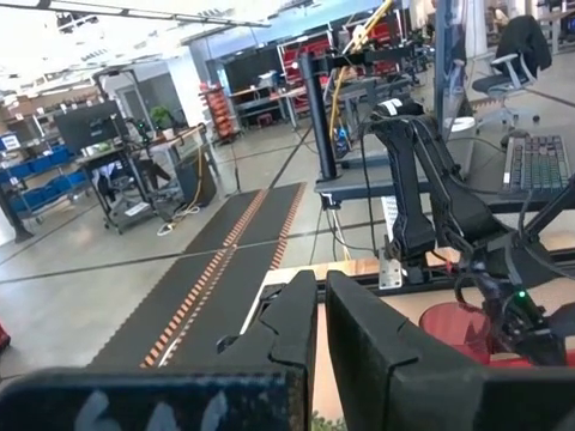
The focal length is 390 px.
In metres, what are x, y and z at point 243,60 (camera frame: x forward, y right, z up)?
(6.064, -0.684, 2.422)

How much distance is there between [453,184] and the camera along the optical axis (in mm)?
629

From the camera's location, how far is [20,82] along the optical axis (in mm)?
5407

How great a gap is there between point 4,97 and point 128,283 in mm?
3974

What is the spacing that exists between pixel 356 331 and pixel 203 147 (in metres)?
5.701

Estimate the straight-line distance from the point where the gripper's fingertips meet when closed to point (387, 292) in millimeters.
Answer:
817

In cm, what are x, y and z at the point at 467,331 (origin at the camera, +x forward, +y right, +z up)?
(71.4, 33.4, -21.4)

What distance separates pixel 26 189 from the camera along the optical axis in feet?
18.510

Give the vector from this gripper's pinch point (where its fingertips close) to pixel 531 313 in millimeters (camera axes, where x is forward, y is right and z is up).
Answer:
(460, 351, -124)

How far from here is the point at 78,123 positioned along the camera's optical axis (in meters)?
4.454

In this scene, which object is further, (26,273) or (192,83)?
(192,83)

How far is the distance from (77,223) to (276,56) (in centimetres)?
397.5

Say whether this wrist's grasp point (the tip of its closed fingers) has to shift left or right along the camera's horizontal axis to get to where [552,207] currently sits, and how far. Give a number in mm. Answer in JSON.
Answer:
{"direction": "right", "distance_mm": 498}

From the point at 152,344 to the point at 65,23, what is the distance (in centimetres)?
503.4

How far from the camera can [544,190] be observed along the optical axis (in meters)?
0.930

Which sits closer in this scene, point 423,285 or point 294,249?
point 423,285

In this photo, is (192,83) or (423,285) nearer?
(423,285)

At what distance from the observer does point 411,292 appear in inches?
34.12

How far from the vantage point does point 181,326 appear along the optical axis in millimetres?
2605

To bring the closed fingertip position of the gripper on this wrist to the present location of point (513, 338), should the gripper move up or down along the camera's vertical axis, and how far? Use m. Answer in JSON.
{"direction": "down", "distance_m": 0.158}

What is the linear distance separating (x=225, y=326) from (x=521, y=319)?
2.114 meters

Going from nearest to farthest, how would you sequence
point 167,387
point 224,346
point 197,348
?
point 167,387 → point 224,346 → point 197,348

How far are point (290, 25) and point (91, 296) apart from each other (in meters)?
4.711

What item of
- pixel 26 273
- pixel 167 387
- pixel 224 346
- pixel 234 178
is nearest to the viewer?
pixel 167 387

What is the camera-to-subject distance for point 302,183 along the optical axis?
4.677 m

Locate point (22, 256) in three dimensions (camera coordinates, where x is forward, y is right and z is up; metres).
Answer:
(4.932, -3.425, -0.533)

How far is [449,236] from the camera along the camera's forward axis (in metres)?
0.629
